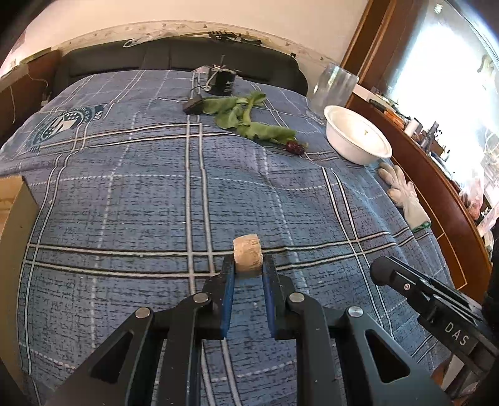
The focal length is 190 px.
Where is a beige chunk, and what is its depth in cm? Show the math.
Position in the image: (247, 254)
Endpoints: (244, 235), (251, 274)
Size in the image = √((251 − 244)² + (274 − 235)²) = 40 px
True size ≈ 2.5 cm
Depth = focal length × true size / size in the image = 190 × 2.5 / 40 = 11.9 cm
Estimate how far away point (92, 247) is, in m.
0.104
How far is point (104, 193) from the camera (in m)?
0.131
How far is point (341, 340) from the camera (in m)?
0.060
